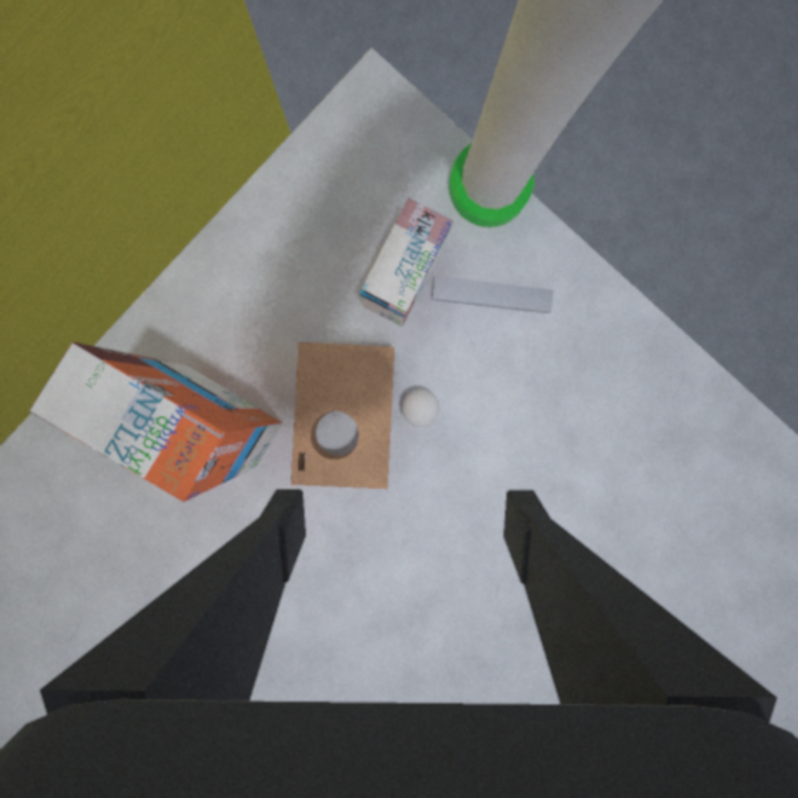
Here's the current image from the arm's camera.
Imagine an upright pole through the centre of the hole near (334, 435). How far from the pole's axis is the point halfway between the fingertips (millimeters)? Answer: 58
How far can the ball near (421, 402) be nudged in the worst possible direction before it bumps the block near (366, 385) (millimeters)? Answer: 11
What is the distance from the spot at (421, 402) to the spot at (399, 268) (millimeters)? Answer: 131
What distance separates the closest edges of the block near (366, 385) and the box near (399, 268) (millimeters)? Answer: 28
